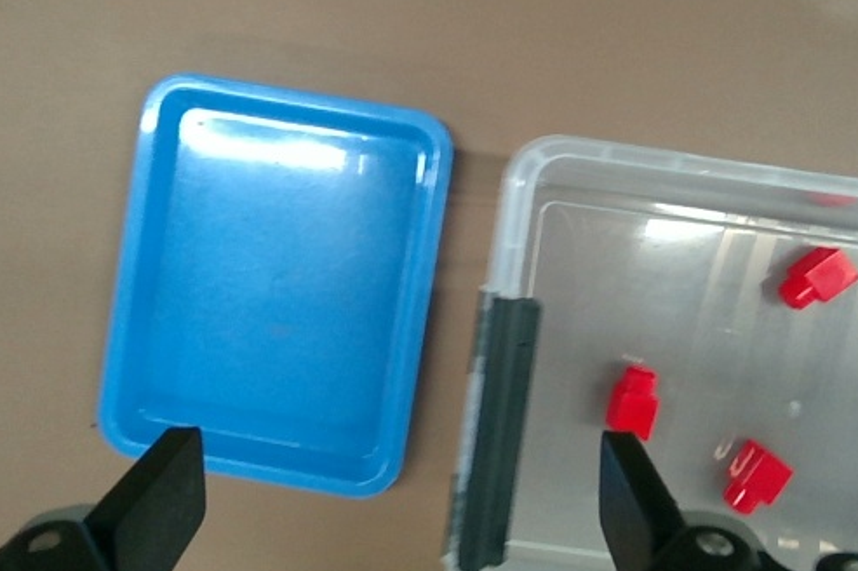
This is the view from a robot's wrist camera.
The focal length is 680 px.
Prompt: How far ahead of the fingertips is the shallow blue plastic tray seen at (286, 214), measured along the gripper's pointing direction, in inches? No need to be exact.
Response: 17 inches

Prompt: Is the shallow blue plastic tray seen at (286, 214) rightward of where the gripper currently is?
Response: No

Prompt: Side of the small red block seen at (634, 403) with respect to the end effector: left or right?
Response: Right

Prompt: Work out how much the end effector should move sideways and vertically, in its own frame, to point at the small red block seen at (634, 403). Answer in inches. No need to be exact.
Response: Right by 7 inches; down by 5 inches

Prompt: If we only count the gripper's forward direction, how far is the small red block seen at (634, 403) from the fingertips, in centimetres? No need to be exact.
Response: 38 centimetres

